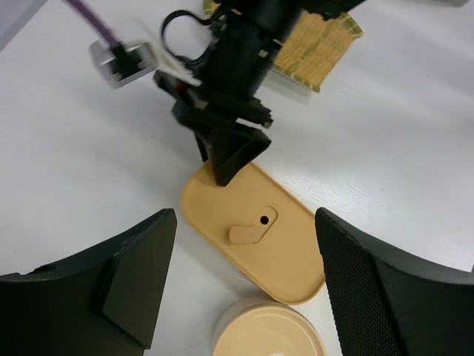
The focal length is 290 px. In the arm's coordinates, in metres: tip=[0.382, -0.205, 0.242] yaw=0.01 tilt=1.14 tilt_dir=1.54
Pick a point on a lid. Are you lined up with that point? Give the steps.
Lid: at (269, 329)
Spot straight below the gripper: (231, 237)
Error right in the image ≈ 0.037 m
Error up in the image ≈ -0.089 m
Image right, in the arm's axes = (cos(yaw), sin(yaw)) = (cos(0.01), sin(0.01)) = (1.000, 0.010)
Image up, in the arm's axes = (-sin(yaw), cos(yaw)) = (-0.010, 1.000)
Move = error right · image right + error up · image up = 0.037 · (1.000, 0.010) + (-0.089) · (-0.010, 1.000) = (0.038, -0.089) m
Target = tip + move = (0.382, -0.205) + (0.038, -0.089) = (0.420, -0.294) m
Length of the move = √(0.038² + (-0.089)²) = 0.097 m
Lined up (within 0.02 m)? 0.097 ≥ 0.02, so no
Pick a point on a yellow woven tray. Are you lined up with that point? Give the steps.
Yellow woven tray: at (318, 42)
Spot straight below the gripper: (231, 237)
Error right in the image ≈ 0.126 m
Error up in the image ≈ 0.283 m
Image right, in the arm's axes = (cos(yaw), sin(yaw)) = (cos(0.01), sin(0.01)) = (1.000, 0.010)
Image up, in the arm's axes = (-sin(yaw), cos(yaw)) = (-0.010, 1.000)
Move = error right · image right + error up · image up = 0.126 · (1.000, 0.010) + 0.283 · (-0.010, 1.000) = (0.123, 0.284) m
Target = tip + move = (0.382, -0.205) + (0.123, 0.284) = (0.505, 0.079) m
Length of the move = √(0.123² + 0.284²) = 0.309 m
Lined up (within 0.02 m)? 0.309 ≥ 0.02, so no
